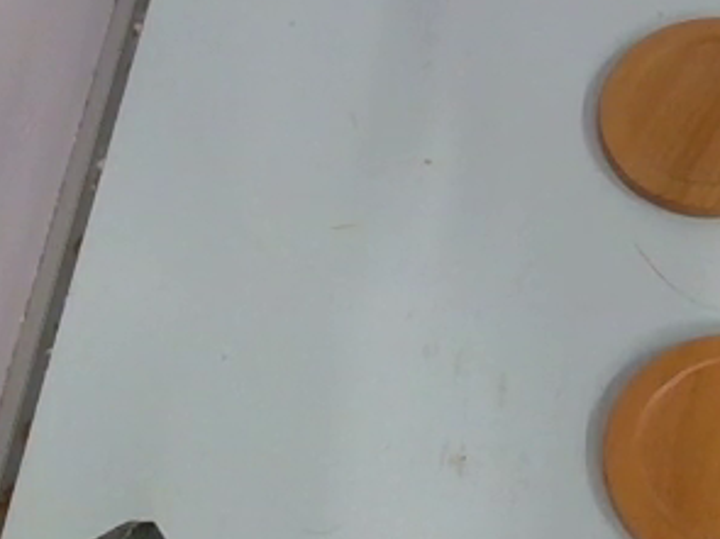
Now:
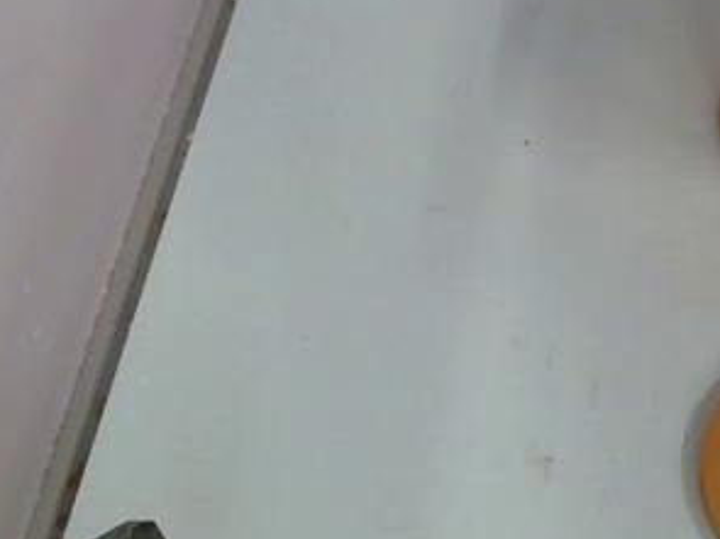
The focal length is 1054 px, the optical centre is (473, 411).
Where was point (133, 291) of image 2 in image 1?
[51, 317]
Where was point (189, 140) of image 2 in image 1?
[99, 168]
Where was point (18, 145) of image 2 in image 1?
out of view
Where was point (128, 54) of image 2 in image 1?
[34, 87]
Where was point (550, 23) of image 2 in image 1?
[444, 47]
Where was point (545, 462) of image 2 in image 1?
[460, 461]
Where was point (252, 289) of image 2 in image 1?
[170, 310]
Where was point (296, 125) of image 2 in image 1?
[205, 151]
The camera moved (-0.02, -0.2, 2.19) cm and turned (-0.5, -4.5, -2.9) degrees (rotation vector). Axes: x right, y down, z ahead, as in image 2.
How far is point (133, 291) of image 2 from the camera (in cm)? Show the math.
Same point in image 1: (51, 317)
Lens distortion: small
Corrected for the turn = (51, 317) rotated by (0.5, 4.5, 2.9) degrees = (149, 292)
Shift in x = 149 - 133 = 16 px
Pixels from centre = 149 - 473 = -324 px
Depth = (focal length * move right - pixels from centre * move ahead) / shift = (1054 * (-0.02) - (-324) * 2.19) / 16 = (-21.08 - (-709.56)) / 16 = 688.48 / 16 = 43.0 cm
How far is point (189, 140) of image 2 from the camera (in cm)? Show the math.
Same point in image 1: (99, 168)
Lens distortion: small
Corrected for the turn = (99, 168) rotated by (0.5, 4.5, 2.9) degrees = (202, 148)
Shift in x = 202 - 189 = 13 px
Pixels from centre = 202 - 473 = -271 px
Depth = (focal length * move right - pixels from centre * move ahead) / shift = (1054 * (-0.02) - (-271) * 2.19) / 13 = (-21.08 - (-593.49)) / 13 = 572.41 / 13 = 44.0 cm
